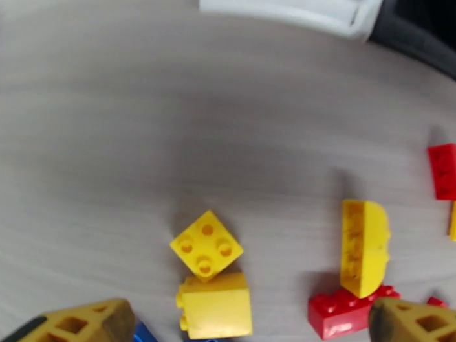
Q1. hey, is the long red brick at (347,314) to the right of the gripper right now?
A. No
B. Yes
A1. B

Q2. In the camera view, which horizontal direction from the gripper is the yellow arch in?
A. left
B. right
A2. B

